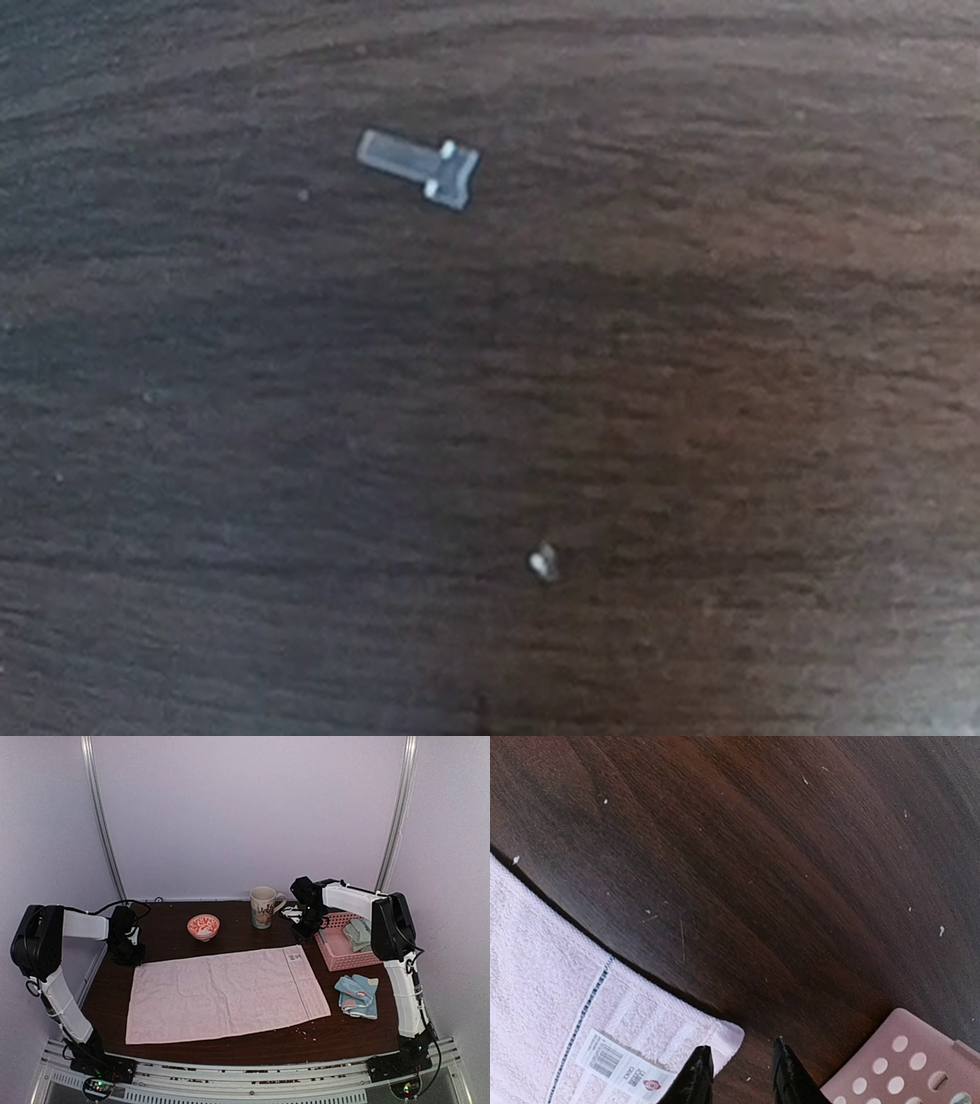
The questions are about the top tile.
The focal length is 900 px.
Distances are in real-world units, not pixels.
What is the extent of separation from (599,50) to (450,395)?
0.042 meters

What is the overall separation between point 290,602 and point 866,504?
6.5cm

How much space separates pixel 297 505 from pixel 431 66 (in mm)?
52

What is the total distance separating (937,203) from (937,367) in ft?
0.060

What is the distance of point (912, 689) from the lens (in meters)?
0.087

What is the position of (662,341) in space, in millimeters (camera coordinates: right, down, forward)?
(18, -3, 94)

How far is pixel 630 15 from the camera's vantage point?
0.096 metres

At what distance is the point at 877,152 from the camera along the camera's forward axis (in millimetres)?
91

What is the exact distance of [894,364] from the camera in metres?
0.089

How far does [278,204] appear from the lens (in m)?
0.102

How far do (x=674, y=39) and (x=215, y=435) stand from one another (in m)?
0.068

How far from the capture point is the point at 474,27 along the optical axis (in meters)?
0.099

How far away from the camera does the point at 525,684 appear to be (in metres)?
0.094

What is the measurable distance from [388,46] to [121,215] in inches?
1.50

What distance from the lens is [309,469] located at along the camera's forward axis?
0.327ft

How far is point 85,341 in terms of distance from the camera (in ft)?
0.347

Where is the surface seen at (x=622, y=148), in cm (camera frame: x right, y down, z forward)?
(1.4, -2.4, 9.5)

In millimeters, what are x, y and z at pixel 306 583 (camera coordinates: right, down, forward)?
(-21, 24, 99)
